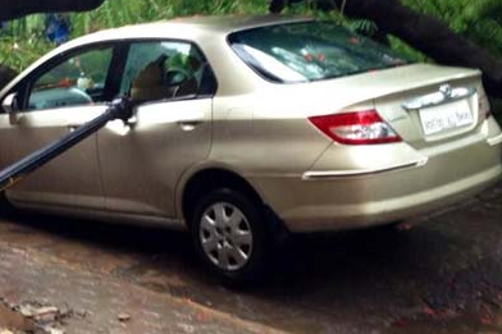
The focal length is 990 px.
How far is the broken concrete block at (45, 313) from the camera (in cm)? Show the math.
Edges: (33, 313), (59, 313)
Real size ~ 13.8 cm
Size in the image = 59 - 33 = 26 px
Distance from the camera = focal length * real size / size in the image = 990 * 13.8 / 26 = 525.5 cm
